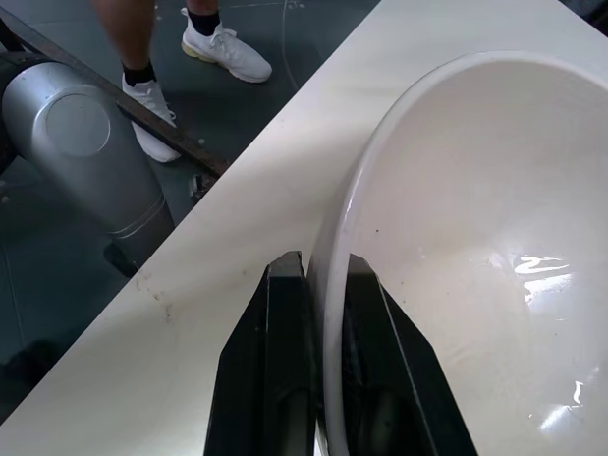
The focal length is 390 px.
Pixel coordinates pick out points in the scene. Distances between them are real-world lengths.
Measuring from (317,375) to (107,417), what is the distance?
173mm

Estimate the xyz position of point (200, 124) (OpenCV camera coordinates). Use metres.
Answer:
(-0.270, -0.271, 1.005)

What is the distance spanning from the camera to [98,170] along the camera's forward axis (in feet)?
1.111

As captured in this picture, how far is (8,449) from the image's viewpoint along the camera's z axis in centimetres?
17.4

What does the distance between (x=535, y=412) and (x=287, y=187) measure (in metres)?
0.186

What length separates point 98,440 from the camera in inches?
7.26

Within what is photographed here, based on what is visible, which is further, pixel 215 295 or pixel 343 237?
pixel 215 295

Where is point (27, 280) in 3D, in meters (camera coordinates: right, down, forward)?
(-0.595, 0.113, 0.809)

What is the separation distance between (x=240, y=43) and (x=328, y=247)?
3.617 ft

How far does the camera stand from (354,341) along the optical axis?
6.4 cm

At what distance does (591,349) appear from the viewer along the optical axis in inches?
5.56

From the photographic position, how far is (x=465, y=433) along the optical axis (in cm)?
5.6

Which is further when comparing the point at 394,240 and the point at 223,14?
the point at 223,14

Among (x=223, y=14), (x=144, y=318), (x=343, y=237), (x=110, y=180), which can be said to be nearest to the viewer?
(x=343, y=237)

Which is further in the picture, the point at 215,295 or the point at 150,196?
the point at 150,196

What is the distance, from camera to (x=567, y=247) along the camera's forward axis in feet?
0.477

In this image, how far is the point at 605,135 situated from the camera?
11.7 cm

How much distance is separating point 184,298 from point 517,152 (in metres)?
0.179

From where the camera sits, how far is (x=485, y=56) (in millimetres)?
84

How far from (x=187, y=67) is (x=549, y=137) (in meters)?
1.097

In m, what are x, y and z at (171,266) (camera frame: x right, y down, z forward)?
(-0.078, 0.023, 0.224)

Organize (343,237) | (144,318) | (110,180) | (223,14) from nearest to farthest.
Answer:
(343,237), (144,318), (110,180), (223,14)

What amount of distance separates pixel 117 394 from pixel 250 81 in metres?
1.004
